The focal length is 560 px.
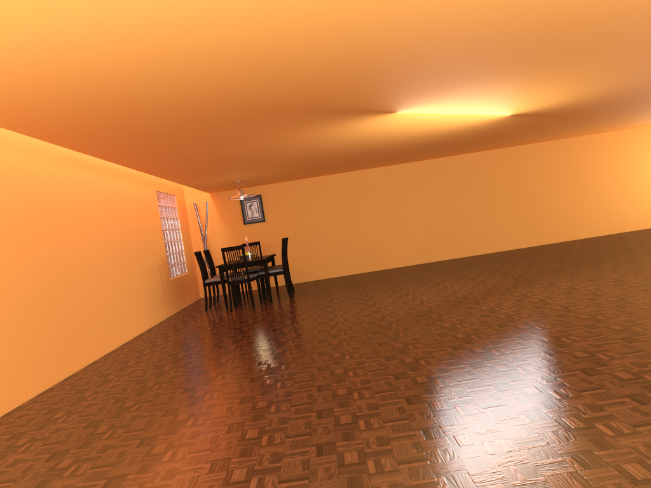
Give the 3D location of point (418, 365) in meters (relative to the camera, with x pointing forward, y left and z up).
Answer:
(3.21, -0.53, -0.69)

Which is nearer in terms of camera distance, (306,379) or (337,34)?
(337,34)

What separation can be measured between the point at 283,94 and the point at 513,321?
7.28ft

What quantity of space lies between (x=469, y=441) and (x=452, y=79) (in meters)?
2.54

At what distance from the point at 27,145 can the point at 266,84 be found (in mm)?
2318

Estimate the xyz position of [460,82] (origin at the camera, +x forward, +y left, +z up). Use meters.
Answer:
(3.93, -0.94, 1.13)

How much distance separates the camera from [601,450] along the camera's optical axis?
6.06 ft

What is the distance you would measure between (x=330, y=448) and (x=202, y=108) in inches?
89.3

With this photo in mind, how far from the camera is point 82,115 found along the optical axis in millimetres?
3261

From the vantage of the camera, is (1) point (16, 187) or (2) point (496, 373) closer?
(2) point (496, 373)

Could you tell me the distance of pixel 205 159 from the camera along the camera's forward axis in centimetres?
567

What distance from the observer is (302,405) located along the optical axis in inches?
111

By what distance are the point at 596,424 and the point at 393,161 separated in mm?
7080

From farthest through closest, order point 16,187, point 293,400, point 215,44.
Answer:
point 16,187
point 293,400
point 215,44

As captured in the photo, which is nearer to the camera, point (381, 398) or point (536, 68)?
point (381, 398)

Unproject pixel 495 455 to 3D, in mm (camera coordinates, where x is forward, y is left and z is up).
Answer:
(1929, -582, -723)

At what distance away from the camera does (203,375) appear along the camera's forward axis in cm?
380

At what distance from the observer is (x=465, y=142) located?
766 cm

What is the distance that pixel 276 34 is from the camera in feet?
7.98

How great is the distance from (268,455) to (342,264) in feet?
24.0

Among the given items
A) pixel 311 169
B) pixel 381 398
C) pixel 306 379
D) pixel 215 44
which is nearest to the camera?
pixel 215 44

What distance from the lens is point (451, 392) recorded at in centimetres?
266

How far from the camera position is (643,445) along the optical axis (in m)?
1.83
